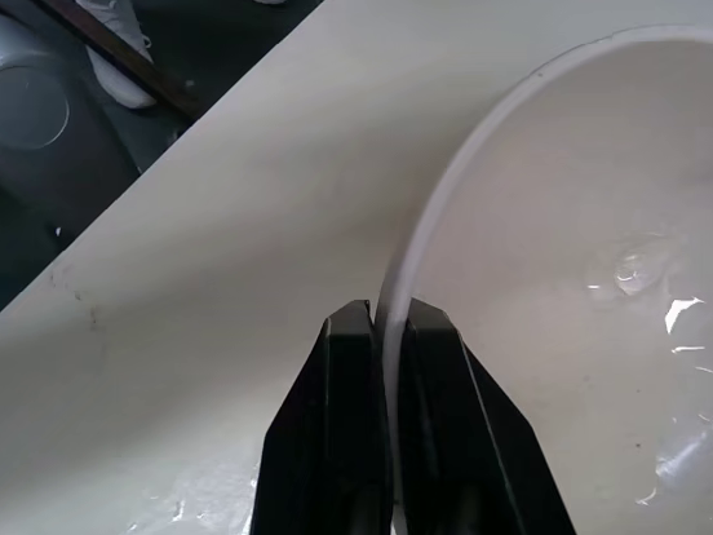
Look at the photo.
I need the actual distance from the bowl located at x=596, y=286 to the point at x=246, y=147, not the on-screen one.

0.195 metres

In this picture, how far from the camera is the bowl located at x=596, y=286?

0.137 metres

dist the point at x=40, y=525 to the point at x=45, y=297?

0.096 metres

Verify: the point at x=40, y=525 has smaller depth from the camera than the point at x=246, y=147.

yes

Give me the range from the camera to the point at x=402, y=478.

0.073 metres

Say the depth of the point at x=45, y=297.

0.230 metres

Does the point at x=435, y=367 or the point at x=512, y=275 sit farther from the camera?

the point at x=512, y=275

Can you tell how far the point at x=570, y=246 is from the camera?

0.131 metres

